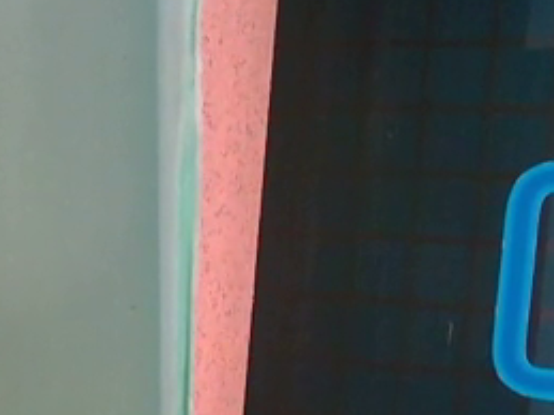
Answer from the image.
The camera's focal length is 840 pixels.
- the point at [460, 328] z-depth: 0.494 m
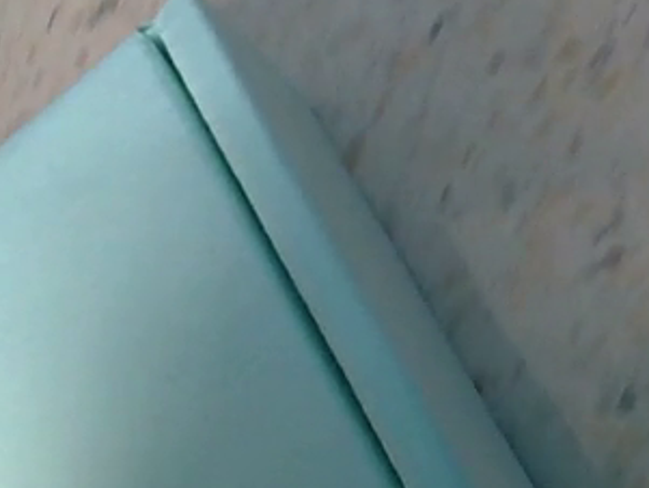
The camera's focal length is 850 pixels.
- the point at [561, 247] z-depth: 0.122 m
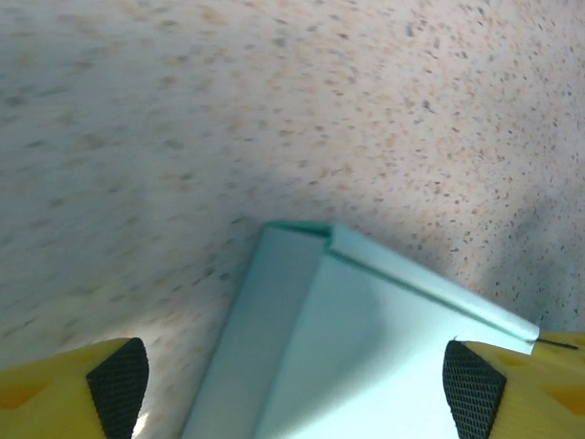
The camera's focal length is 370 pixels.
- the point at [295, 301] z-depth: 0.097 m
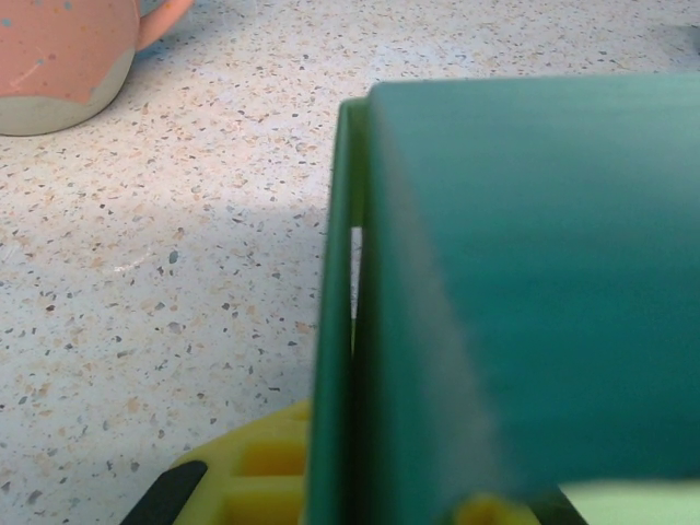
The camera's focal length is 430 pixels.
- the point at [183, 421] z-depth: 0.119 m
